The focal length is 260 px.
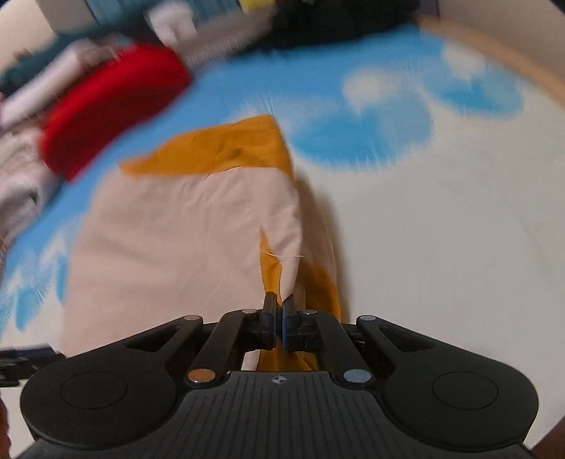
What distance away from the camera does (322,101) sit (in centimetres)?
47.3

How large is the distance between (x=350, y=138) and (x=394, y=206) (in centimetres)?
15.0

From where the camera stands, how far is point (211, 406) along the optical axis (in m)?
0.046

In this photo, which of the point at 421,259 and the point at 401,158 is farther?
the point at 401,158

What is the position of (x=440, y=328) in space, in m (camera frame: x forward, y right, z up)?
(0.205, 0.148, -0.085)

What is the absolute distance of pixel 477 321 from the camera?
193 mm

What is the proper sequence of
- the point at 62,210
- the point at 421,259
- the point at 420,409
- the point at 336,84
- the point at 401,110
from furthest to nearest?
the point at 62,210
the point at 336,84
the point at 401,110
the point at 421,259
the point at 420,409

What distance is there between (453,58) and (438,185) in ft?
1.677

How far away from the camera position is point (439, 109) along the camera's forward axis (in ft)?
1.209

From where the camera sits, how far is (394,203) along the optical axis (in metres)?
0.296

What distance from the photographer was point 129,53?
2.033 ft

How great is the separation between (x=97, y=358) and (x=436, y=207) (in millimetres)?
329

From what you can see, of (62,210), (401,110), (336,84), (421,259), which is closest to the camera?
(421,259)

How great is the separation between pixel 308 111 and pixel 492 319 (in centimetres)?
44.7

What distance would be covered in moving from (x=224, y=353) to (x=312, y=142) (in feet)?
1.286

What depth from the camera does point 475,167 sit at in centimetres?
28.4

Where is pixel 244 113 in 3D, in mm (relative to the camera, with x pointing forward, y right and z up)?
(530, -84, 275)

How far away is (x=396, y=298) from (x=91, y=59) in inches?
40.90

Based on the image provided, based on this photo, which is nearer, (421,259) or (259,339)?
(259,339)

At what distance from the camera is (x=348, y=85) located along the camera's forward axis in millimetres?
486

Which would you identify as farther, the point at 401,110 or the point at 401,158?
the point at 401,110

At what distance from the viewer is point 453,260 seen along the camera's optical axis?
0.235 meters

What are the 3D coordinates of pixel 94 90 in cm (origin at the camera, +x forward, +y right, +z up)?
(54.0, -55.9, 43.7)
